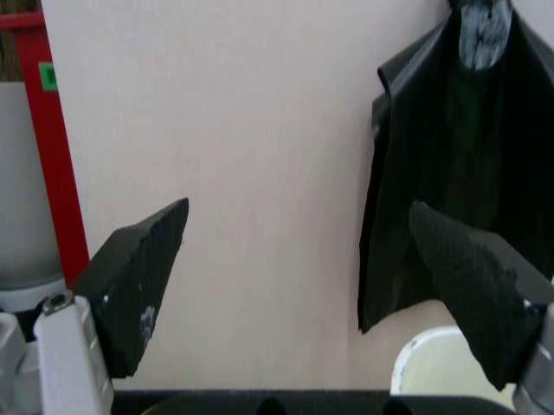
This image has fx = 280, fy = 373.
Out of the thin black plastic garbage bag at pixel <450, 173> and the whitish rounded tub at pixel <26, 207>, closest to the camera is the thin black plastic garbage bag.
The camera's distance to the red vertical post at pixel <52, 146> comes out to 588 mm.
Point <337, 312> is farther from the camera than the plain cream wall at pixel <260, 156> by 76 mm.
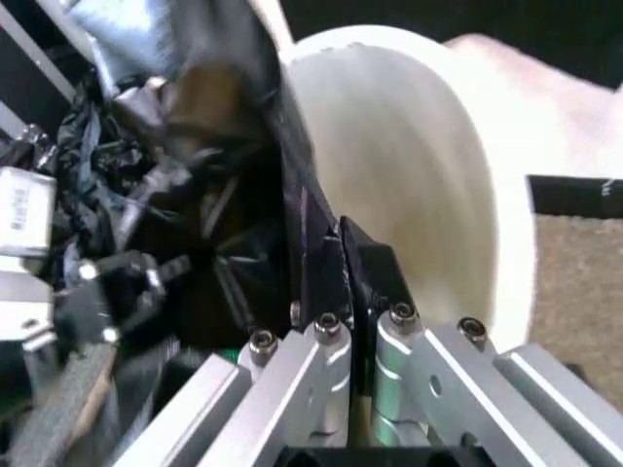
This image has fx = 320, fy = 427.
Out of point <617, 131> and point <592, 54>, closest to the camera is point <592, 54>.
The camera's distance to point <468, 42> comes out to 323 mm.
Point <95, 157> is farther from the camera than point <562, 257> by 423 mm.
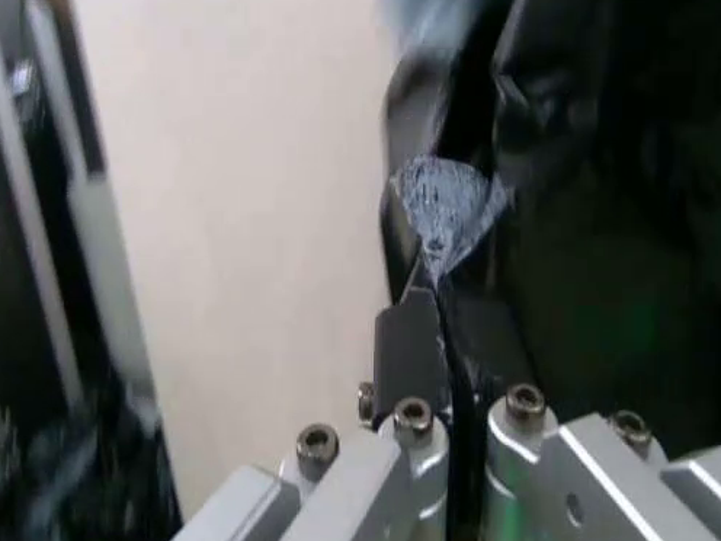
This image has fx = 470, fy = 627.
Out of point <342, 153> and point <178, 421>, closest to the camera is point <342, 153>.
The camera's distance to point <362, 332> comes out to 502 mm.
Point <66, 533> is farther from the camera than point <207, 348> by 156 mm.
